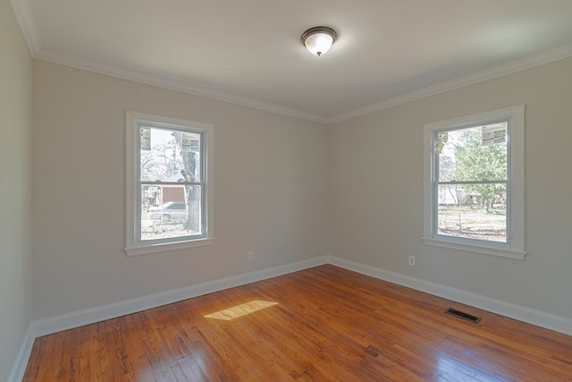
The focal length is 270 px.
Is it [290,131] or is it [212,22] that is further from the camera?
[290,131]

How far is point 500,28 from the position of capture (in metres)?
2.20

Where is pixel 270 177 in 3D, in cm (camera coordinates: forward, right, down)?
(420, -24, -21)

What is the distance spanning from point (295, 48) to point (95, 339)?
3.22m

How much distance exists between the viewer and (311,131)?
15.6 ft

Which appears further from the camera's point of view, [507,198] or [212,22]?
[507,198]

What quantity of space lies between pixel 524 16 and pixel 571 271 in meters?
2.31

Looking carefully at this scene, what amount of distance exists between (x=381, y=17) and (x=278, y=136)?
8.00 ft

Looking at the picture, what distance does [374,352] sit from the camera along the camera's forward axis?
7.39ft

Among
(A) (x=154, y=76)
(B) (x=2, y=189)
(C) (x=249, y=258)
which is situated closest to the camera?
(B) (x=2, y=189)

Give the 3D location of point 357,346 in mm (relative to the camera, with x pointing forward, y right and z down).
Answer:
(2334, 615, 1347)

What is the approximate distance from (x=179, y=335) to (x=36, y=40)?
287 centimetres

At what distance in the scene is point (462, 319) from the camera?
2805 millimetres

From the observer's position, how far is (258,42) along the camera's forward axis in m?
2.40

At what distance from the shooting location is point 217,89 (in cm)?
352

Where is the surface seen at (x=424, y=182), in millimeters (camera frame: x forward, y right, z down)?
(3594, 1853, -119)

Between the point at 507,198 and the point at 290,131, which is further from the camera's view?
the point at 290,131

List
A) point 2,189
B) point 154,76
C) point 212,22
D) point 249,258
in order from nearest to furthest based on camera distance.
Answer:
point 2,189, point 212,22, point 154,76, point 249,258

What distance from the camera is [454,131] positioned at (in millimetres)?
3391

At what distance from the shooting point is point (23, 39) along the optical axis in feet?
7.09

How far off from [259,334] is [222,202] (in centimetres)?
177

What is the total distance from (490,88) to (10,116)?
4.37 meters

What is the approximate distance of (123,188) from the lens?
2.94 metres
